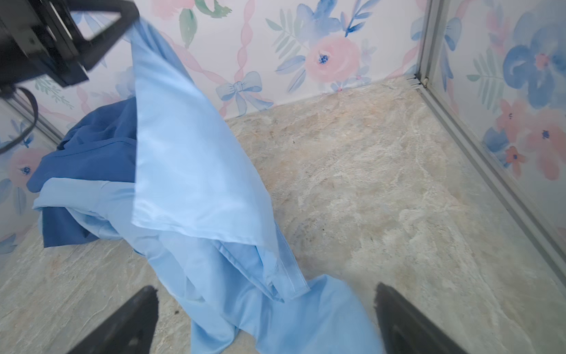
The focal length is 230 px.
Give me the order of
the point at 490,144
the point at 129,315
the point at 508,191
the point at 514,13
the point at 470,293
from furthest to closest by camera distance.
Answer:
the point at 490,144
the point at 508,191
the point at 514,13
the point at 470,293
the point at 129,315

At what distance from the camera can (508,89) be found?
0.41 meters

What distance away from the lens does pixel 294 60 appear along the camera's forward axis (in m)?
0.62

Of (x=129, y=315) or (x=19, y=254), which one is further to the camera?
(x=19, y=254)

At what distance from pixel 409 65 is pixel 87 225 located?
2.840 feet

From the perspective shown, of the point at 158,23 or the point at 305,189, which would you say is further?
the point at 158,23

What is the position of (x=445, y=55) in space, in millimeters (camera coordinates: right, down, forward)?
(385, -273, 565)

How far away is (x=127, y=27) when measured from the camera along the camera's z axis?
0.22 metres

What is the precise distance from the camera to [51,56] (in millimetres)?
185

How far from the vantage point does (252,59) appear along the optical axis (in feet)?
2.03

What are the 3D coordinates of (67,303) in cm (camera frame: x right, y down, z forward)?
(-43.9, 24.1, 44.9)

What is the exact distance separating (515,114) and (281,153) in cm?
42.7

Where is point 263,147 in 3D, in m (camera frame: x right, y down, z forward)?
(-0.054, -0.073, 0.593)

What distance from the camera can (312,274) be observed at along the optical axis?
0.38 meters

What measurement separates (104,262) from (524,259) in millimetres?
734

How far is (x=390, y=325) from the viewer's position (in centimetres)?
9.1

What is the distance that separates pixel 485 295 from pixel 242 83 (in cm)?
65.3

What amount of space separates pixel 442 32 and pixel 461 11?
7.0 centimetres

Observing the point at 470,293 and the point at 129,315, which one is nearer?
the point at 129,315

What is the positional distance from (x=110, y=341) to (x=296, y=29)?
0.65 m

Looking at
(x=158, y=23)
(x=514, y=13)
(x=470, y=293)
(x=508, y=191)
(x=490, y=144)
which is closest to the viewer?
(x=470, y=293)

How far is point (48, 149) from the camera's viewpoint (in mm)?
750

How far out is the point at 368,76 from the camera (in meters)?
0.66
